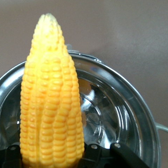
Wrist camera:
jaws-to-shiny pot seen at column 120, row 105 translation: right by 83 millimeters, up by 32 millimeters and forward by 14 millimeters
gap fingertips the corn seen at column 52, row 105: 90 millimeters
